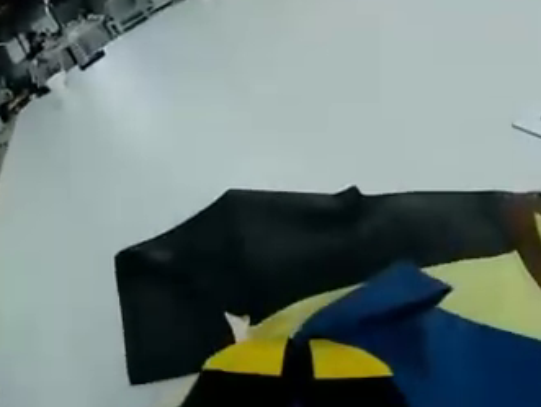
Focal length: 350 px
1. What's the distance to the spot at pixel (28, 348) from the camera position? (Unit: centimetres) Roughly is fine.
25 centimetres
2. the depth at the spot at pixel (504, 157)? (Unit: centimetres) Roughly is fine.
23 centimetres
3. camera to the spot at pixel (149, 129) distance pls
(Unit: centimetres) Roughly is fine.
47 centimetres
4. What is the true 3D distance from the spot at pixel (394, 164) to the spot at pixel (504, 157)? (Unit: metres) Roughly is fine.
0.09 metres
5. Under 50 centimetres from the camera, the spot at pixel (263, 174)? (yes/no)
Yes
